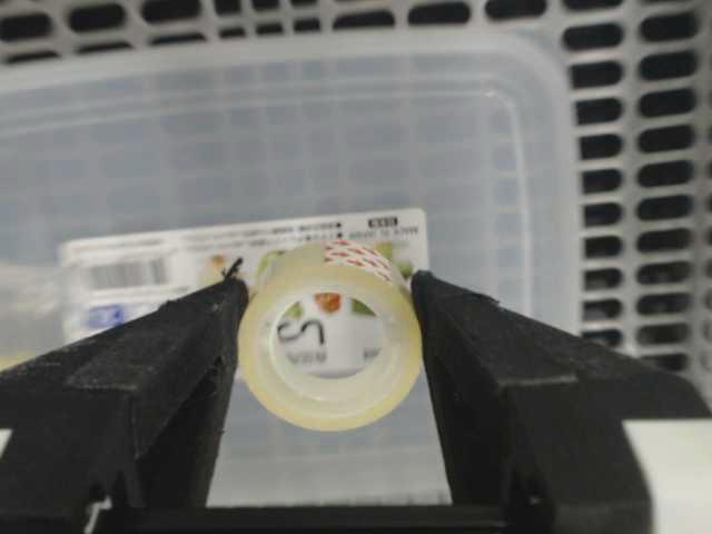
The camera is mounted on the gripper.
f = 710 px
Does this frame include the tape? Yes or no? yes
Find any box. Give the pixel, then the depth in centimetres. Answer null if you can't see it. column 333, row 145, 22 centimetres
